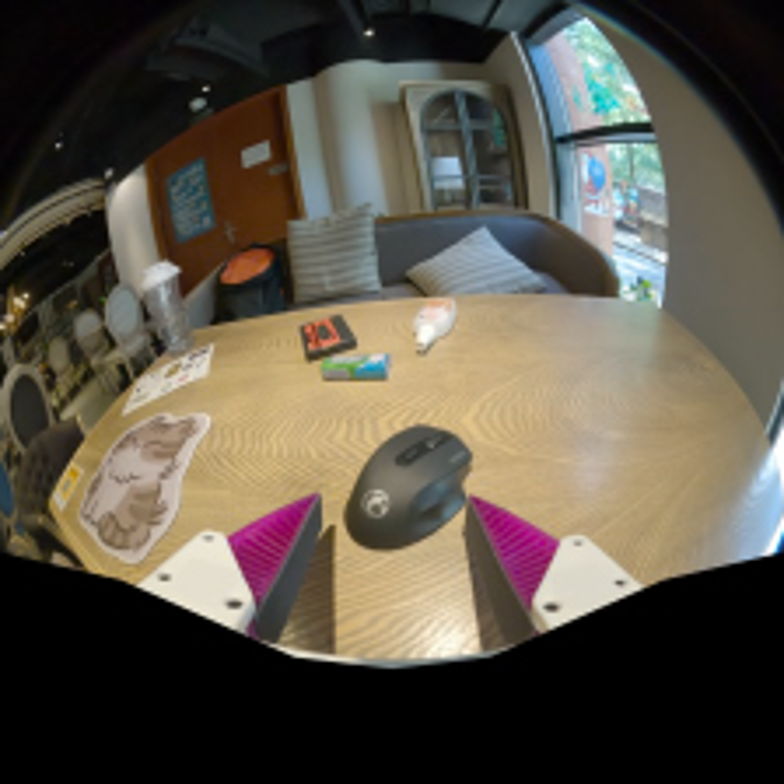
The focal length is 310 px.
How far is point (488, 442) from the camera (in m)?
0.271
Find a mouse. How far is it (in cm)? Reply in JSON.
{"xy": [411, 488], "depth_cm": 20.5}
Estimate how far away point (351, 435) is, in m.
0.306
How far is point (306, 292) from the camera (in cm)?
136.1
